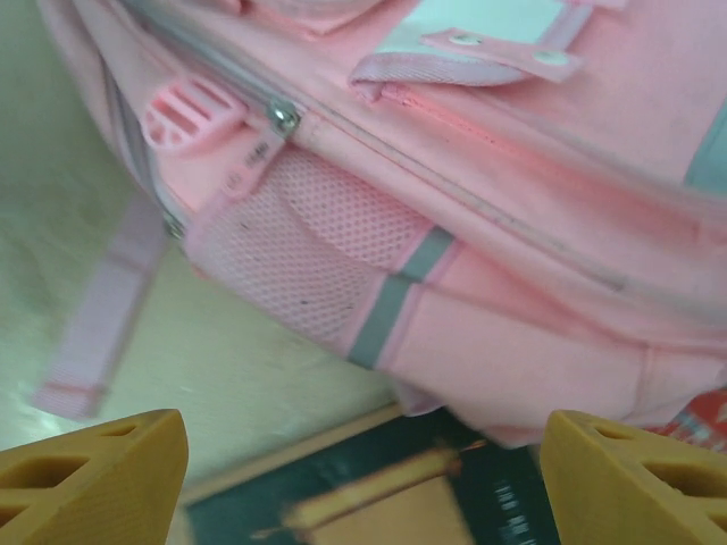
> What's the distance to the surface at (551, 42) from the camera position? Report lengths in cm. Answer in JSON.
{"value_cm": 16.8}
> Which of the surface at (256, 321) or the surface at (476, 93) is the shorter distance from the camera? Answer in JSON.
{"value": "surface at (476, 93)"}
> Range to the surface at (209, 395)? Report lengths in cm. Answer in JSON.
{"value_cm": 20.2}
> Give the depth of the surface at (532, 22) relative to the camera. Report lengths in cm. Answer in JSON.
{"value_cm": 17.4}
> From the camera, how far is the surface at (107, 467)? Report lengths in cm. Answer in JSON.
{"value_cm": 6.8}
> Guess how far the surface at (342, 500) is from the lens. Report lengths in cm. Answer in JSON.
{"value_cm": 18.0}
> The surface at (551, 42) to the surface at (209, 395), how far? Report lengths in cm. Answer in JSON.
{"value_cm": 20.4}
